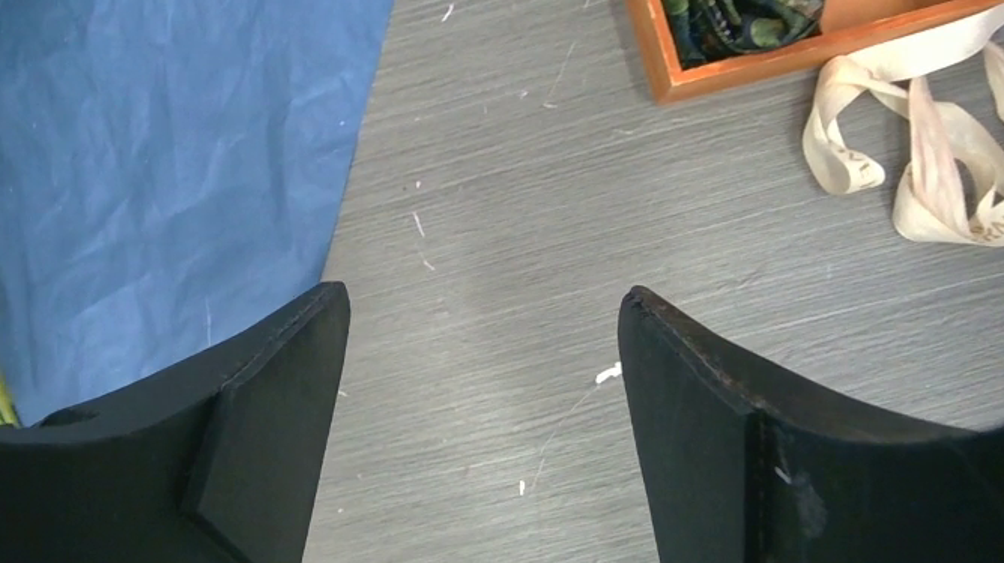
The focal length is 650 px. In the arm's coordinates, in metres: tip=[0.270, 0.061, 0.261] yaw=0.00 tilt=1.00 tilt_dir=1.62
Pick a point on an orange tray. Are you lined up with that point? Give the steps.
Orange tray: pixel (824, 47)
Where the gripper would land, going straight down: (514, 299)
Offset right in the image ≈ 0.175 m
Offset up in the image ≈ 0.138 m
Image right, in the arm's axes = (cos(yaw), sin(yaw)) = (cos(0.00), sin(0.00)) = (1.000, 0.000)
Image up, in the arm's axes = (-sin(yaw), cos(yaw)) = (0.000, 1.000)
Move = offset right × image right + offset up × image up = 0.175 × (1.000, 0.000) + 0.138 × (0.000, 1.000) = (0.175, 0.138) m
Goal = tip + move = (0.270, 0.061) + (0.175, 0.138) = (0.445, 0.199) m
Distance to move = √(0.175² + 0.138²) = 0.223 m
Lined up (within 0.02 m)? 0.223 ≥ 0.02, so no
